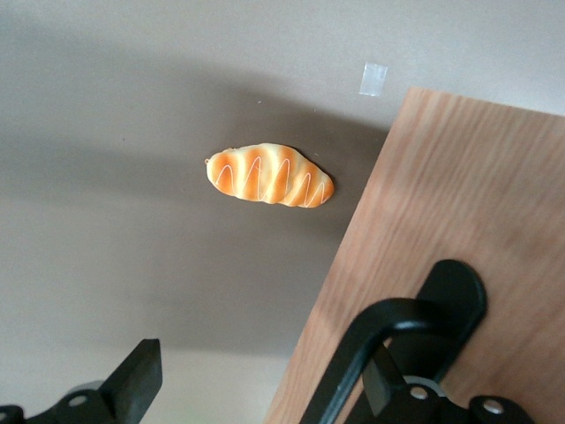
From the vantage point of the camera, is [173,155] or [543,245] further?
[173,155]

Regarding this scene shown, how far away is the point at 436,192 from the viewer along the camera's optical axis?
0.147m

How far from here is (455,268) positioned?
0.424 feet

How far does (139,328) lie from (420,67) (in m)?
0.443

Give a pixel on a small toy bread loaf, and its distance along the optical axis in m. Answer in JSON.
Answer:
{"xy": [270, 175], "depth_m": 0.334}

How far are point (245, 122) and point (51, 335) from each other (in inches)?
13.53

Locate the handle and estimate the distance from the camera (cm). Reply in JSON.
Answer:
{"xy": [387, 321], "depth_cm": 12.3}

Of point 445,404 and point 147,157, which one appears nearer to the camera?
point 445,404

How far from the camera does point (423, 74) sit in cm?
35.7

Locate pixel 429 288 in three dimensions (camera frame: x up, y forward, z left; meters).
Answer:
(-0.029, 0.138, -0.058)

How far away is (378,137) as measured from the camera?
0.377m

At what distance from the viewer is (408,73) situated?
13.91 inches

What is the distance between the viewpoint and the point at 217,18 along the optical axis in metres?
0.300

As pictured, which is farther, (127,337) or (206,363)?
(206,363)

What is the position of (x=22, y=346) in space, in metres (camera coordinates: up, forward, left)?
(-0.155, 0.407, 0.314)

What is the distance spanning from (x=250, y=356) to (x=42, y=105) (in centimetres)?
38.4

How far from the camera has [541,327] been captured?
10.3 centimetres

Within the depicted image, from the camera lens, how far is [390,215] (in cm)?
17.2
